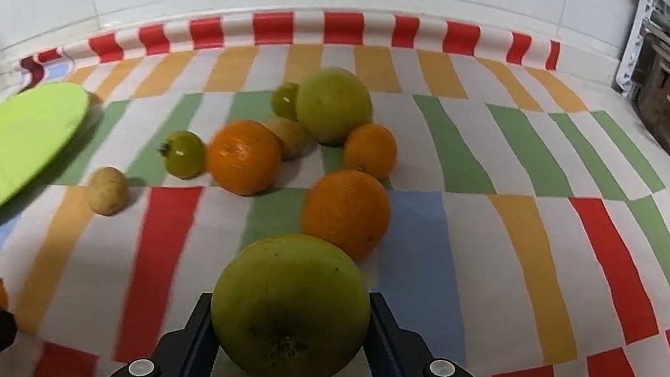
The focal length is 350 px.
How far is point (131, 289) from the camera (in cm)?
15.7
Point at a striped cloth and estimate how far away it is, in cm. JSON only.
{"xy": [539, 248], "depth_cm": 16.1}
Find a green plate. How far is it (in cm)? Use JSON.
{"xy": [7, 148], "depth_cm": 25.1}
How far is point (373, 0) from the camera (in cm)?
32.4
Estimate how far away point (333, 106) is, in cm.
19.7
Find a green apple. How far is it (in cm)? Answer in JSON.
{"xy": [290, 309], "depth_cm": 9.0}
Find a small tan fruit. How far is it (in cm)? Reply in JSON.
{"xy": [107, 186], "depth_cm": 18.2}
